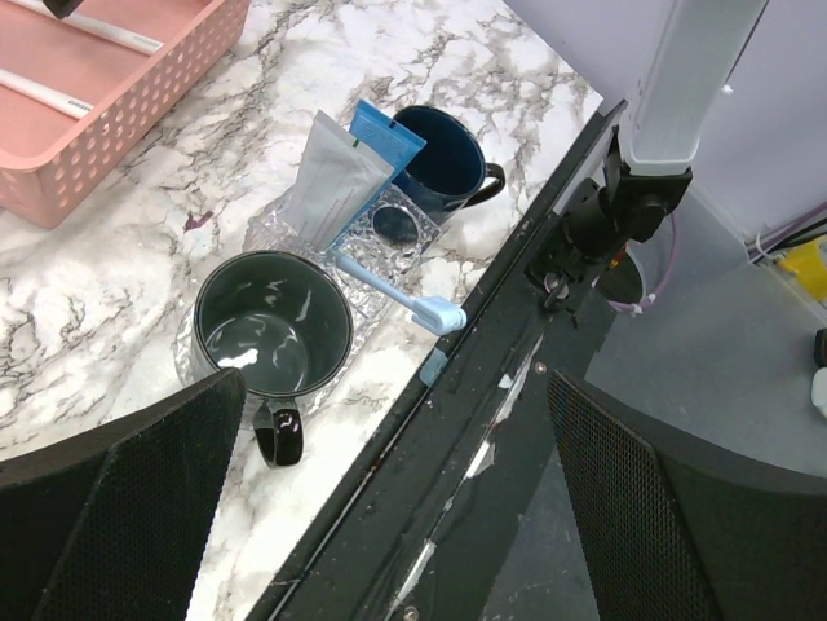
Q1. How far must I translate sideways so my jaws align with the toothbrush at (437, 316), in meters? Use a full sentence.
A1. The side-to-side move that centers the gripper on the toothbrush at (437, 316) is 0.018 meters right.

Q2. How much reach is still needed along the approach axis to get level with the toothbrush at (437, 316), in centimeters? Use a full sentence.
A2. Along where the gripper points, the separation between its tips and the toothbrush at (437, 316) is 10.7 centimeters.

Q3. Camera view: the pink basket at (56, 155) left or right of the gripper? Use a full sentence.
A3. The side of the gripper that the pink basket at (56, 155) is on is the left.

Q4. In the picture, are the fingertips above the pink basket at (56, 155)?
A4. Nope.

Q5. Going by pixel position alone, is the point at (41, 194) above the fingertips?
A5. Yep.

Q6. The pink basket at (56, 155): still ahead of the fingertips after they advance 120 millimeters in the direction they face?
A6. yep

